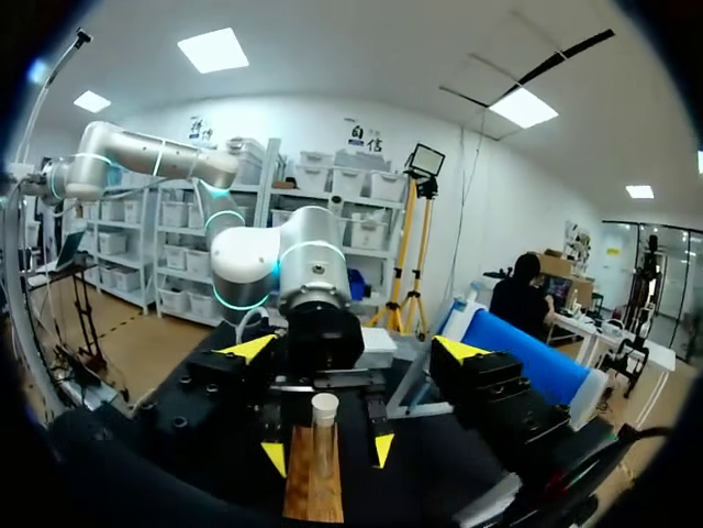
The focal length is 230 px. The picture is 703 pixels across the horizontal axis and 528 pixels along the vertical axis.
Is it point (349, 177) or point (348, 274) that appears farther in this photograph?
point (348, 274)

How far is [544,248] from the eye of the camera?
2.738m

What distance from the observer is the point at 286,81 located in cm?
188.6

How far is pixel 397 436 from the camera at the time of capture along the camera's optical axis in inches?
12.93

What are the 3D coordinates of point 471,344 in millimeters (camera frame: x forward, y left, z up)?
(271, -157, -119)

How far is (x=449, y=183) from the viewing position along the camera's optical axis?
2.442 metres

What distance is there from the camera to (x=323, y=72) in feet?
5.641

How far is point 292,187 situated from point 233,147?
0.685m

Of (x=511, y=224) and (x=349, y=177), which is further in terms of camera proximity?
(x=511, y=224)

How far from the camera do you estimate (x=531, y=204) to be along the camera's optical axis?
103.34 inches

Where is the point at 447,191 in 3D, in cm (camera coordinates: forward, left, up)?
(245.0, -105.1, 74.7)

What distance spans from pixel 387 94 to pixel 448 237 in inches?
69.04

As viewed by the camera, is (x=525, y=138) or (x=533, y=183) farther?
(x=533, y=183)

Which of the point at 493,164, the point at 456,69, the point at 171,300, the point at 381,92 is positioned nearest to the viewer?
the point at 456,69

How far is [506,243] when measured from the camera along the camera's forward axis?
263.8 centimetres

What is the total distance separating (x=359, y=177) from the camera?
184.4cm

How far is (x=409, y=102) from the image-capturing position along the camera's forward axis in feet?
7.031

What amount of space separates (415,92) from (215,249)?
2497 millimetres

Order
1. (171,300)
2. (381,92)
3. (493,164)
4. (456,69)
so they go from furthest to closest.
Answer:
(493,164)
(381,92)
(171,300)
(456,69)

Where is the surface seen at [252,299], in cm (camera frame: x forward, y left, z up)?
(32.3, 15.8, -6.5)

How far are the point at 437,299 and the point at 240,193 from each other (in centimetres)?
250.9

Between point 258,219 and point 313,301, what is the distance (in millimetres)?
1711

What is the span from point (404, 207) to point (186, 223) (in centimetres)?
204.1
